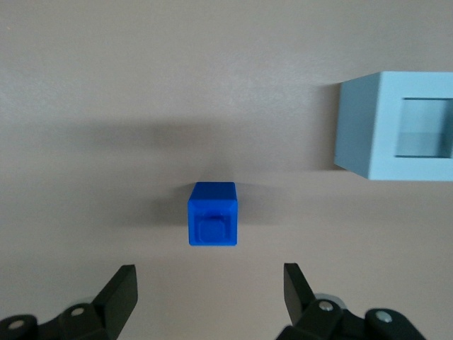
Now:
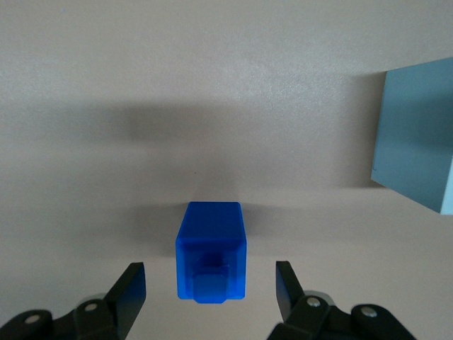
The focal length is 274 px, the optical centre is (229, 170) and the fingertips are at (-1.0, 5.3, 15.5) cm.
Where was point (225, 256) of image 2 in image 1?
[222, 212]
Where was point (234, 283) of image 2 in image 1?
[229, 232]
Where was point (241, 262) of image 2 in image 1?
[234, 216]
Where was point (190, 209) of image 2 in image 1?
[197, 185]
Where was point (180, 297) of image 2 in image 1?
[191, 243]
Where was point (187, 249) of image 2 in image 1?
[196, 207]
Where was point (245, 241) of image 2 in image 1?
[237, 201]
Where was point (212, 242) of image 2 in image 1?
[213, 202]
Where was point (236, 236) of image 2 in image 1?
[230, 198]
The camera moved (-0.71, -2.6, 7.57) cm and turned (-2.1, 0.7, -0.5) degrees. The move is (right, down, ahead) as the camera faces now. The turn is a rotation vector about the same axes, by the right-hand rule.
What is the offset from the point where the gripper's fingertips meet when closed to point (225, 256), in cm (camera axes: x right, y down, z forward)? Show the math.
In image 1: (222, 212)
Lens distortion: small
Corrected for the turn = (222, 212) rotated by (2.1, -0.7, 0.5) degrees = (218, 202)
Shift in y = 202 - 256 = -54 px
Pixels from centre = 202 - 170 = 32 px
Depth = (focal length * move down - pixels from centre * move ahead) / shift = (274 * (-2.6) - 32 * 7.57) / (-54) = (-712.4 - 242.24) / (-54) = -954.64 / (-54) = 17.7 cm
Right of the camera = (x - centre x) * depth / focal length = (225 - 229) * 17.7 / 274 = -0.3 cm
Down from the camera = (y - centre y) * depth / focal length = (256 - 170) * 17.7 / 274 = 5.6 cm
From the fingertips = (right, down, depth) - fingertips = (-0.3, 5.6, 17.7) - (-1.0, 5.3, 15.5) = (0.7, 0.3, 2.2) cm
Between the fingers? no
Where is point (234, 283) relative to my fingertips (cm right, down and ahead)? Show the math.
In image 1: (229, 232)
Lens distortion: small
Corrected for the turn = (229, 232) rotated by (2.1, -0.7, 0.5) degrees = (225, 222)
Shift in y = 222 - 283 = -61 px
Pixels from centre = 222 - 170 = 52 px
Depth = (focal length * move down - pixels from centre * move ahead) / shift = (274 * (-2.6) - 52 * 7.57) / (-61) = (-712.4 - 393.64) / (-61) = -1106.04 / (-61) = 18.1 cm
Right of the camera = (x - centre x) * depth / focal length = (234 - 229) * 18.1 / 274 = 0.3 cm
Down from the camera = (y - centre y) * depth / focal length = (283 - 170) * 18.1 / 274 = 7.5 cm
From the fingertips = (right, down, depth) - fingertips = (0.3, 7.5, 18.1) - (-1.0, 5.3, 15.5) = (1.3, 2.2, 2.6) cm
Between the fingers? no
